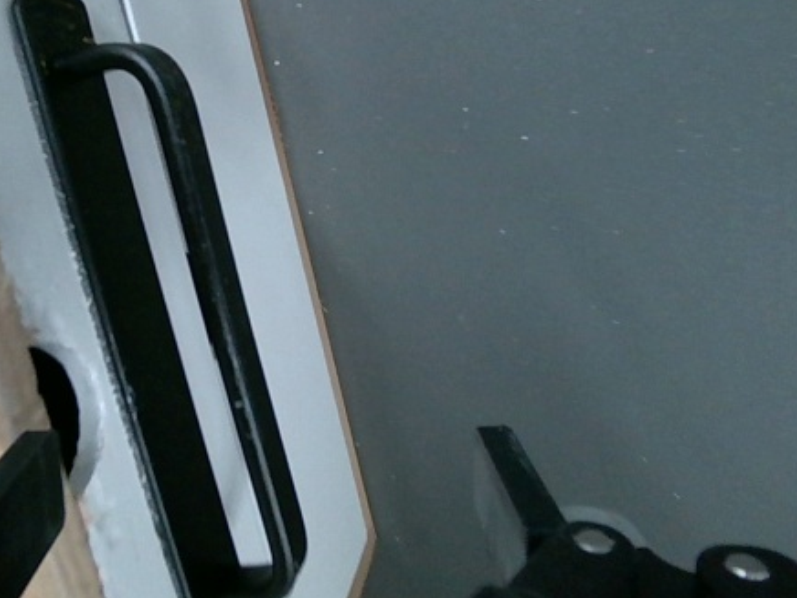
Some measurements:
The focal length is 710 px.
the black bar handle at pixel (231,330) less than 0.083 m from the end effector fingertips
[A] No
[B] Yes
B
